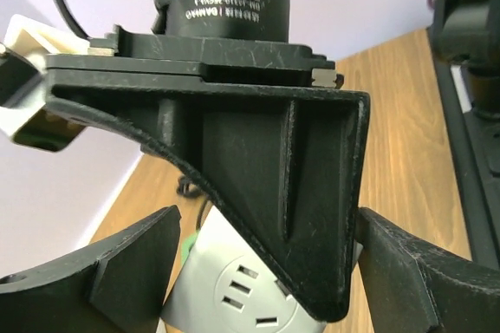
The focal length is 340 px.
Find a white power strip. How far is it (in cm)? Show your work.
Position in the image: (228, 301)
Edge pixels: (184, 263), (322, 332)
Size in the image = √((322 - 184)² + (332 - 263)²) = 154 px
Physical size ≈ 5.8 cm
Distance from the camera = focal length · physical size / size in the image = 340 · 5.8 / 154 = 12.8 cm
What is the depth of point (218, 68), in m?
0.12
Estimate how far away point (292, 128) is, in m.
0.11
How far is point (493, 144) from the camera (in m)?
0.35
